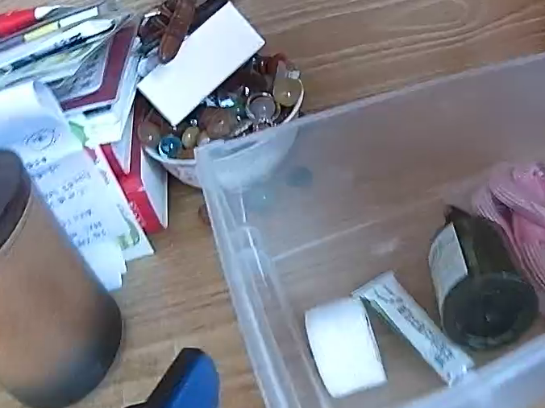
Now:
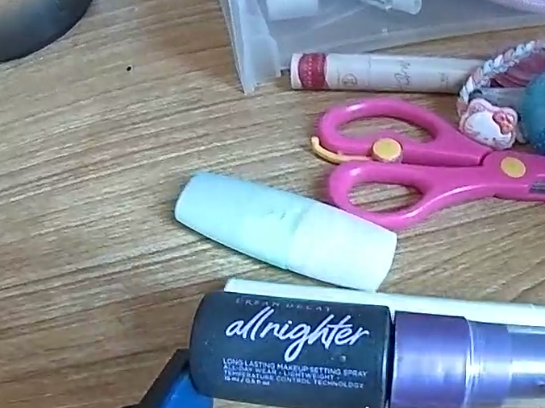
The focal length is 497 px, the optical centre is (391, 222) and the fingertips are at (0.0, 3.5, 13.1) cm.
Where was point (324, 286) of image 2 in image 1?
out of view
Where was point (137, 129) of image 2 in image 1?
out of view
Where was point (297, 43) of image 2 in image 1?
out of view
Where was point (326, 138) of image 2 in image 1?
out of view
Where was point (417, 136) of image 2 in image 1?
out of view
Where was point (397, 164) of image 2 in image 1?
out of view
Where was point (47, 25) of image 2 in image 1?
[82, 383]
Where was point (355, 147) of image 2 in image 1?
out of view
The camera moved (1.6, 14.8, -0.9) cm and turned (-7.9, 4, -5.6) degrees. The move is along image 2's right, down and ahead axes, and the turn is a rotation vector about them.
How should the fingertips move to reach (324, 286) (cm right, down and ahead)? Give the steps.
Match in image 1: out of view, so can't triangulate
Depth ~ 14.0 cm
Right of the camera = (x - centre x) * depth / focal length = (324 - 391) * 14.0 / 497 = -1.9 cm
Down from the camera = (y - centre y) * depth / focal length = (286 - 222) * 14.0 / 497 = 1.8 cm
From the fingertips = (right, down, depth) - fingertips = (-1.9, 1.8, 14.0) - (0.0, 3.5, 13.1) = (-1.9, -1.7, 0.9) cm
Between the fingers? maybe
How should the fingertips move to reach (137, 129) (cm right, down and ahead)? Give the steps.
Match in image 1: out of view, so can't triangulate
Depth ~ 18.6 cm
Right of the camera ~ -10.7 cm
Down from the camera ~ -3.9 cm
From the fingertips = (right, down, depth) - fingertips = (-10.7, -3.9, 18.6) - (0.0, 3.5, 13.1) = (-10.7, -7.4, 5.5) cm
Between the fingers? no
